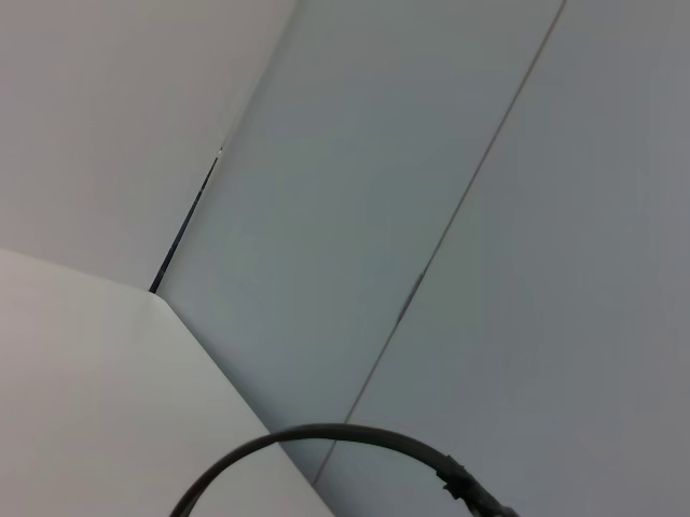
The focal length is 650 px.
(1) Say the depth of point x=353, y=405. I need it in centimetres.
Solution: about 56.3 cm
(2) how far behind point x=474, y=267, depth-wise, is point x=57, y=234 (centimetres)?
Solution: about 22.6 cm
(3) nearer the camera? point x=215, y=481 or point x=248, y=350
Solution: point x=215, y=481
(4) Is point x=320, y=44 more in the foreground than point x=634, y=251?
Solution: no
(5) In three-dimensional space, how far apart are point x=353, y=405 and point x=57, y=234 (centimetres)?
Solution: about 40.3 cm
